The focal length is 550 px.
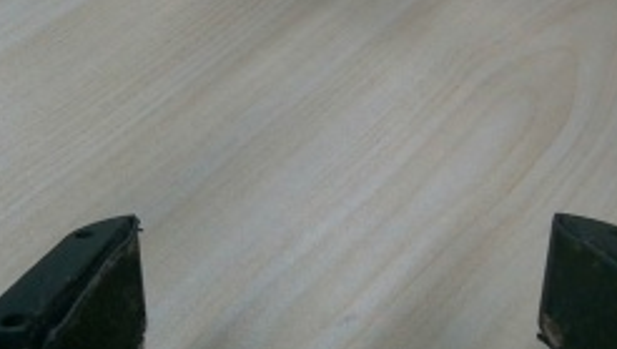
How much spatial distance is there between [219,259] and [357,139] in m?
0.050

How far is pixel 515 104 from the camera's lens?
0.158 m

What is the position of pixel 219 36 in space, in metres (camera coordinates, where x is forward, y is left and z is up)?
(0.172, 0.028, 0.043)

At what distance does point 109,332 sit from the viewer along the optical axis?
0.264 ft

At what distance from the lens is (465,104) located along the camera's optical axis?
6.21 inches

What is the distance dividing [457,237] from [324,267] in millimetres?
34

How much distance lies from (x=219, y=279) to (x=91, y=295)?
55 millimetres

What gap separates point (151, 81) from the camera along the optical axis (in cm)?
16.2

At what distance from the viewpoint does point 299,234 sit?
135mm

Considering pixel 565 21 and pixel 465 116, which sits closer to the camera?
pixel 465 116

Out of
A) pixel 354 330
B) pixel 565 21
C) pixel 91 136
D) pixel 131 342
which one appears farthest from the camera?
pixel 565 21

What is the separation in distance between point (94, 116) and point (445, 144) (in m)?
0.099

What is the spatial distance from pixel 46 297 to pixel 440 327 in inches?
3.38

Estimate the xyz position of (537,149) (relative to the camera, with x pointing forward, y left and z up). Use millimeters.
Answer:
(149, -62, 7)

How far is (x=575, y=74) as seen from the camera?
0.539ft

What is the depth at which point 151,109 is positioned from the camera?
156 millimetres

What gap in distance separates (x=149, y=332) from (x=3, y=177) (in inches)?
2.41

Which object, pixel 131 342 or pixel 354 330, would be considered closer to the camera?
pixel 131 342

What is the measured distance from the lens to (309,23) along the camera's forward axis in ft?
0.574

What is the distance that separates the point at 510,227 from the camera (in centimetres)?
13.7

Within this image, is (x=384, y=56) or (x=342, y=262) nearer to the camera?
(x=342, y=262)

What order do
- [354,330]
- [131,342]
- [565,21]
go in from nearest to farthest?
[131,342], [354,330], [565,21]

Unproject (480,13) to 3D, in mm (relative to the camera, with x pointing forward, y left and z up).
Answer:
(178, -55, 51)
